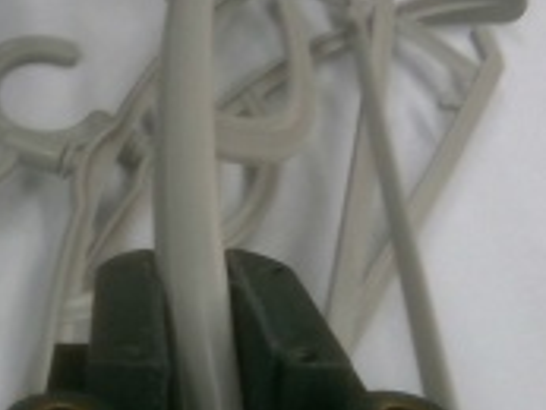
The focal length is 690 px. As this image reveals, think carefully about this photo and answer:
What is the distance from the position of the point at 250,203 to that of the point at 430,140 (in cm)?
10.7

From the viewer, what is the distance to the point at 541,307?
31.0cm

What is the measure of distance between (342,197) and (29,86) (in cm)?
13.9

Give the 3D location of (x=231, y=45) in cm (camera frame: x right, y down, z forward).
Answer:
(-2.1, -7.4, 32.9)

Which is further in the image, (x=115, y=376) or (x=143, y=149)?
(x=143, y=149)

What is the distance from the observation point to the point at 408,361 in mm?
271

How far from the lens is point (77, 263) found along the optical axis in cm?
23.4

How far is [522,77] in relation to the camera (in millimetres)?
392

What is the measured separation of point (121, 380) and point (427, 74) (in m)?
0.319

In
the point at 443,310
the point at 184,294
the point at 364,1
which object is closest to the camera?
the point at 184,294

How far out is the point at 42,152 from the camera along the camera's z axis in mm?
254

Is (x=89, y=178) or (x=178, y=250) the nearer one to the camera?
(x=178, y=250)

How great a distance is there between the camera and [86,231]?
0.244 metres

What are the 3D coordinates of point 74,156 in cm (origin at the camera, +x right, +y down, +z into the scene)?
(-7.7, -1.9, 25.9)

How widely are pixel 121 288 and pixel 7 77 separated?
210 millimetres

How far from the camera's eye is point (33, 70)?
0.919 feet

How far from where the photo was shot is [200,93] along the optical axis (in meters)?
0.125

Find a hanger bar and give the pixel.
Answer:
[187, 178]
